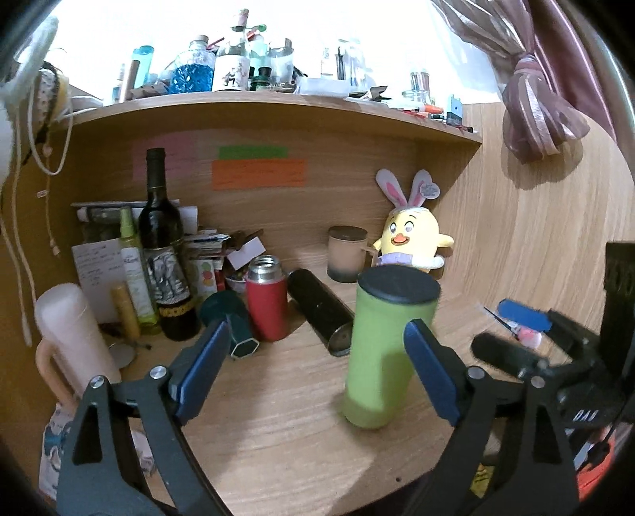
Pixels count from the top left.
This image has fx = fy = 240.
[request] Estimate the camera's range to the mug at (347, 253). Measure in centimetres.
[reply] 52.7 cm.
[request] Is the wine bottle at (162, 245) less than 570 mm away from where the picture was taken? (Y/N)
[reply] Y.
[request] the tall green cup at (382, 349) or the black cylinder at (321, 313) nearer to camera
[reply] The tall green cup.
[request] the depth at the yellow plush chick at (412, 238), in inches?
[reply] 20.5 in.
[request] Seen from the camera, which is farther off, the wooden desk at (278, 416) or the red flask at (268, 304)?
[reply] The red flask.
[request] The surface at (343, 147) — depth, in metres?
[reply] 0.525 m.
